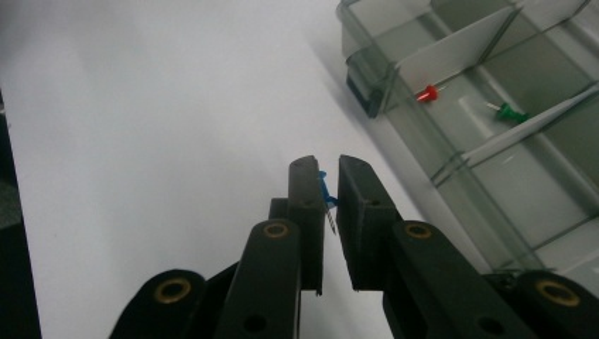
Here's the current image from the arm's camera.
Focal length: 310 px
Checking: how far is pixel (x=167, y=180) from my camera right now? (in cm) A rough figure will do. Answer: 17 cm.
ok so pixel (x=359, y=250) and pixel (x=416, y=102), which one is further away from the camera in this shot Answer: Pixel (x=416, y=102).
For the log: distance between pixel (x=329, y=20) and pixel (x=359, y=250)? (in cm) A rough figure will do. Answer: 17 cm.
